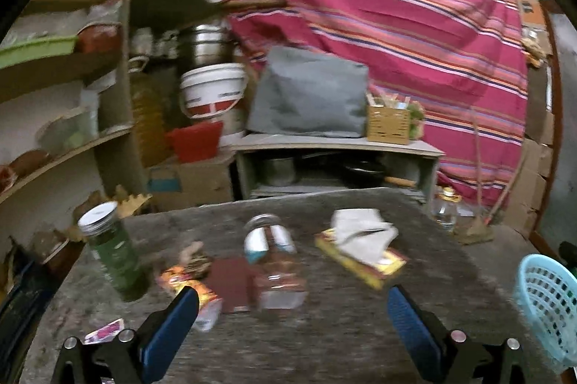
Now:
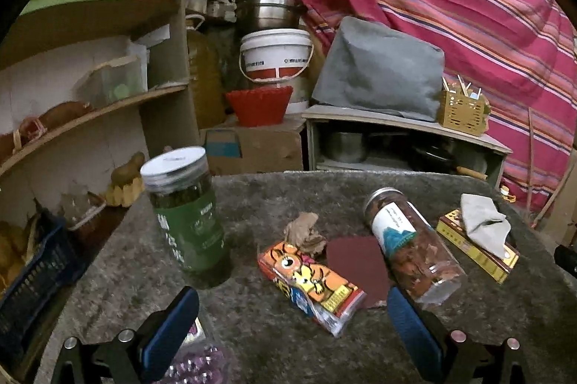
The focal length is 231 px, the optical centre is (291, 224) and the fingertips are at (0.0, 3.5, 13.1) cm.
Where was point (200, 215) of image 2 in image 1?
[115, 249]
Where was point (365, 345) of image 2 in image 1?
[226, 339]
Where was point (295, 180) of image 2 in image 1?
[203, 214]
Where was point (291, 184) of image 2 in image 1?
[199, 217]
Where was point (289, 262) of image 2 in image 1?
[176, 279]
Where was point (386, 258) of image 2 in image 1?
[252, 273]
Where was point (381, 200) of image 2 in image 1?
[250, 227]
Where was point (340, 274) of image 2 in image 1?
[209, 287]
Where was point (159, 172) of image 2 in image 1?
[88, 223]
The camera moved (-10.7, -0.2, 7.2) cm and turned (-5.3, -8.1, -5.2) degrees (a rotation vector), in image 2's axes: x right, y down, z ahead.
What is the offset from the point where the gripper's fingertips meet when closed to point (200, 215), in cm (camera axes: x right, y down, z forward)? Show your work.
Match in image 1: (115, 249)
Lens distortion: too large to triangulate
Depth ≈ 17.6 cm
Right of the camera ≈ -7.4 cm
Down from the camera ≈ -0.7 cm
Offset = (right, down, depth) - fingertips = (-7.4, -0.7, 17.6) - (0.0, 3.5, 13.1) = (-7.4, -4.2, 4.5) cm
Between the fingers? no
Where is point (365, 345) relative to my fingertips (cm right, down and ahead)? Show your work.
Match in image 1: (226, 339)
Lens distortion: too large to triangulate
Depth ≈ 15.9 cm
Right of the camera ≈ 6.0 cm
Down from the camera ≈ 9.7 cm
Offset = (right, down, depth) - fingertips = (6.0, 9.7, 15.9) - (0.0, 3.5, 13.1) = (6.0, 6.2, 2.8) cm
Between the fingers? no
